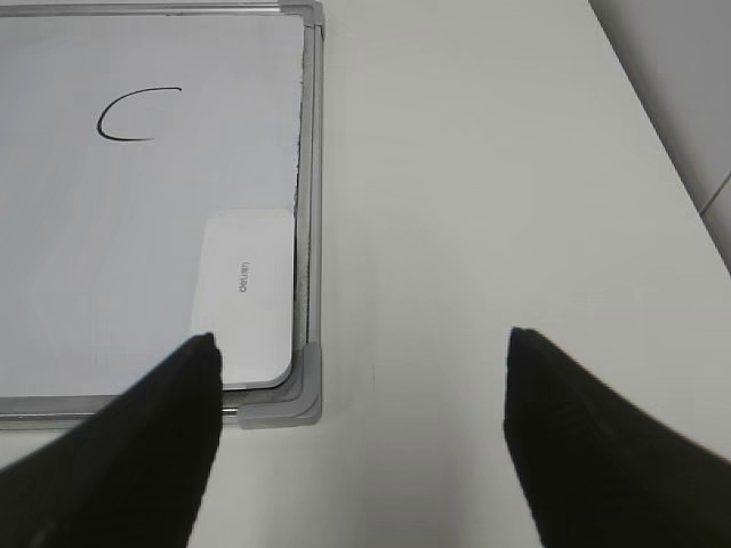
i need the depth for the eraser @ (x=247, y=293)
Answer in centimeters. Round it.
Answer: That's 36 cm.
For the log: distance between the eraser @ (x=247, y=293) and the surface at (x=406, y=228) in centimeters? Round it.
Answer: I'd say 13 cm.
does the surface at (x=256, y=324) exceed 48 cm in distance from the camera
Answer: No
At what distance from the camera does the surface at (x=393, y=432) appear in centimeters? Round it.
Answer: Close to 33 cm.
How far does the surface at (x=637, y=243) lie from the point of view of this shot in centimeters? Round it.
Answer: Close to 41 cm.
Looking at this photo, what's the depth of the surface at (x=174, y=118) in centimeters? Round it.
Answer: Maybe 49 cm.
